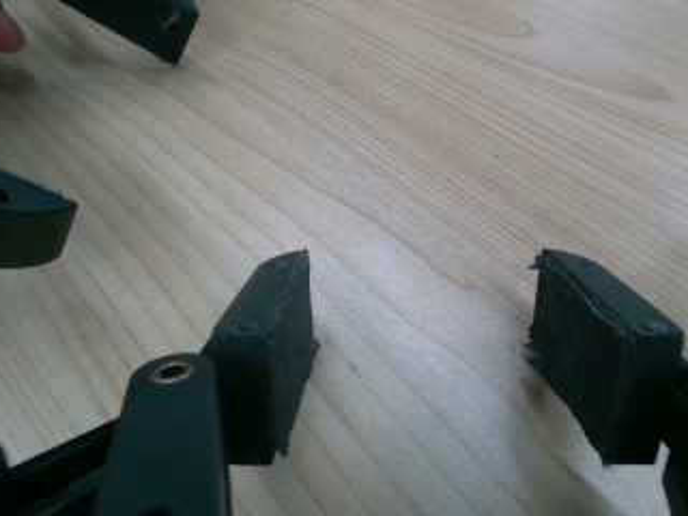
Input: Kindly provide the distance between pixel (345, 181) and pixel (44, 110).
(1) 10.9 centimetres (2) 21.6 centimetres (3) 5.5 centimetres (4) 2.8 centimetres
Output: (1)
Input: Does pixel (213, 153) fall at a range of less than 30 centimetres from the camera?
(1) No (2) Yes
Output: (2)
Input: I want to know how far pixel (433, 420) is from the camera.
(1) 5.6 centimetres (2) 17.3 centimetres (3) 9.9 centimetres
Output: (3)
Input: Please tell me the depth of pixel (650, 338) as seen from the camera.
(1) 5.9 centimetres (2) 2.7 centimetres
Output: (1)
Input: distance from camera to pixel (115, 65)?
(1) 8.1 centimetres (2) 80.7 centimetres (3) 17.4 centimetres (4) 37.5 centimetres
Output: (3)
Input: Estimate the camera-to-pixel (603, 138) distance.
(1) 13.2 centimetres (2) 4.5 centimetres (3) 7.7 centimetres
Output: (1)
